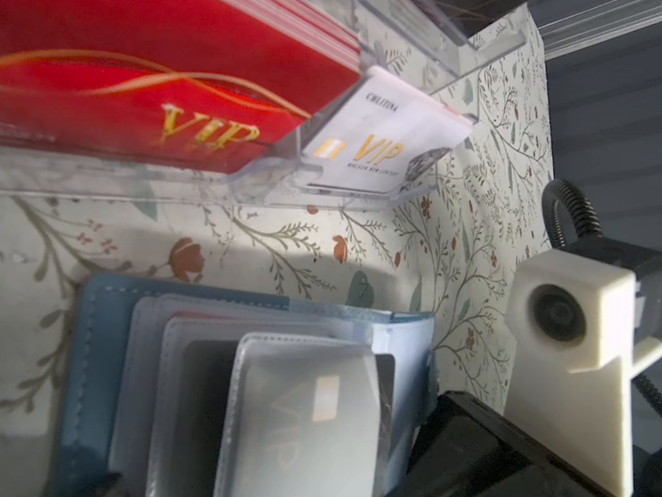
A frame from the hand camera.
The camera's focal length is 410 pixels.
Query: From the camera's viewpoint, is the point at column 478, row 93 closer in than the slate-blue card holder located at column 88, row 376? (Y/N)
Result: N.
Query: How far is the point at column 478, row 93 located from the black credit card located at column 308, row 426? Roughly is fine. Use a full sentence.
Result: The vector from the point at column 478, row 93 to the black credit card located at column 308, row 426 has a length of 34 centimetres.
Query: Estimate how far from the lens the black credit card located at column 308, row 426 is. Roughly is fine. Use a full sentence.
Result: Seen from the camera, the black credit card located at column 308, row 426 lies at a depth of 11 centimetres.
